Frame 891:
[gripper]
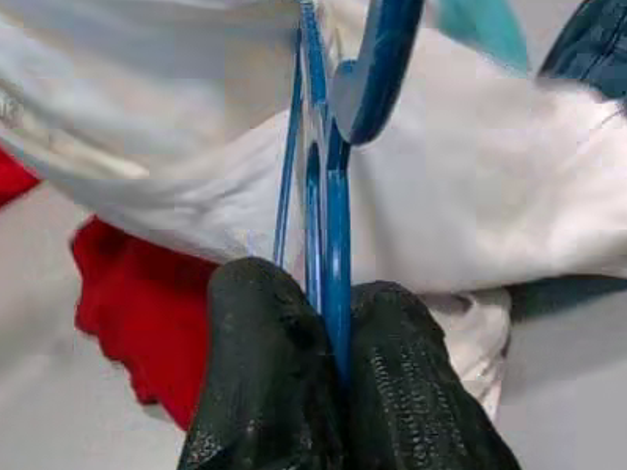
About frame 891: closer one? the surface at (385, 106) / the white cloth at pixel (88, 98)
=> surface at (385, 106)
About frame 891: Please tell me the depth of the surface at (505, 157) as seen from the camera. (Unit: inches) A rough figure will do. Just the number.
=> 10
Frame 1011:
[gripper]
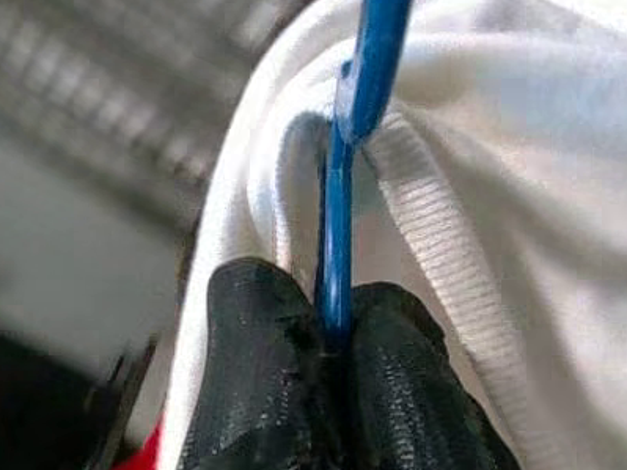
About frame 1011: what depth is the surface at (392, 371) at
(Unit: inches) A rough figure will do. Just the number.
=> 3
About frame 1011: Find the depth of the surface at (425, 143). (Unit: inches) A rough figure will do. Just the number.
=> 4
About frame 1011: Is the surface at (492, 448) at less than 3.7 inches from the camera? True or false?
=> true
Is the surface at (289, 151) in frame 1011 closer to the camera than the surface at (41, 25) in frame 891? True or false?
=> true
